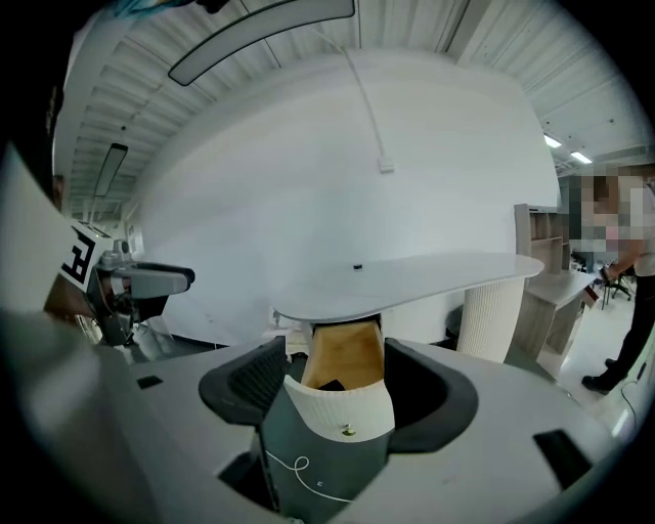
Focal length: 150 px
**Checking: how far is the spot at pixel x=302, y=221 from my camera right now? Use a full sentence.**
Judging by eye, the spot at pixel x=302, y=221 is 971 mm from the camera.

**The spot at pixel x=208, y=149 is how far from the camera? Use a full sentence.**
Judging by eye, the spot at pixel x=208, y=149 is 1002 mm from the camera.

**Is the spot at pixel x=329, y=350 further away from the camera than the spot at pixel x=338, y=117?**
No

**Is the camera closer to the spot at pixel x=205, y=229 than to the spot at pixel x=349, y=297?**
No

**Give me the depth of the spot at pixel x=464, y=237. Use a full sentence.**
The spot at pixel x=464, y=237 lies at roughly 815 mm from the camera.

